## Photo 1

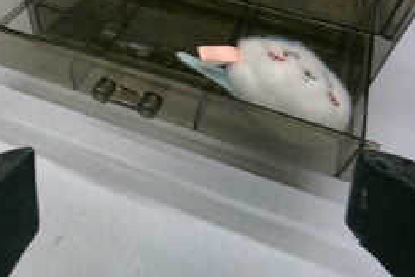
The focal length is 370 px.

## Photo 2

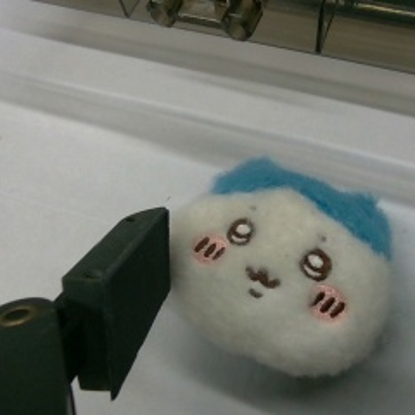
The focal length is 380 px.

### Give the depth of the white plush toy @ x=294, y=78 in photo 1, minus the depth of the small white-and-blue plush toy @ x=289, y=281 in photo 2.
2.8 inches

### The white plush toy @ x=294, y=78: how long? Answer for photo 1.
3.0 inches

